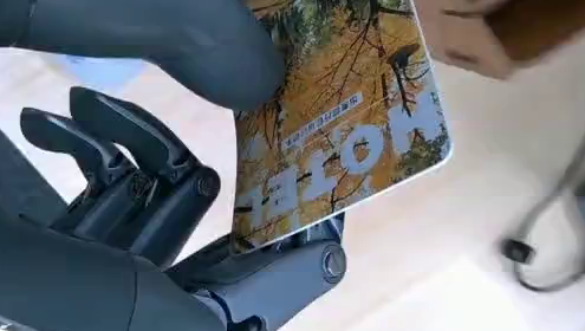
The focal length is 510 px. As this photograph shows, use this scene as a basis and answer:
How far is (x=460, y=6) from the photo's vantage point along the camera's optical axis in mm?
213

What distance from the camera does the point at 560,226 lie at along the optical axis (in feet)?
1.482

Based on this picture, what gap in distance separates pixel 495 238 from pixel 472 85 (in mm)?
142

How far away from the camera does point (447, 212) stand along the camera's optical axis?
1.336ft

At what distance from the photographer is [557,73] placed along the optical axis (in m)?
0.388

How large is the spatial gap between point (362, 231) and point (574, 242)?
0.714 ft

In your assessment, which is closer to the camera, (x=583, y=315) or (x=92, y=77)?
(x=92, y=77)

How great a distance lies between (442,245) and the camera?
1.377ft

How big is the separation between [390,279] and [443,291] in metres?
0.056

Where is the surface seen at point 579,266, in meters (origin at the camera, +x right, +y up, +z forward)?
(0.269, -0.095, 0.480)

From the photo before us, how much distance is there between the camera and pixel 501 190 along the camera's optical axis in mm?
416

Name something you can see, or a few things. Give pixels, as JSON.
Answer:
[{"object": "card", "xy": [342, 70]}]

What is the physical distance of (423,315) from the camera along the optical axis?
44.2cm

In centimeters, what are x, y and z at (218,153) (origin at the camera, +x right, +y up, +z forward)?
(-4.9, 0.8, 33.3)

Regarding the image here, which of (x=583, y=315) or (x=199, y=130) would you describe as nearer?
(x=199, y=130)

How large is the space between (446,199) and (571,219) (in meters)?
0.137

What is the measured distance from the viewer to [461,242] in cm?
42.4
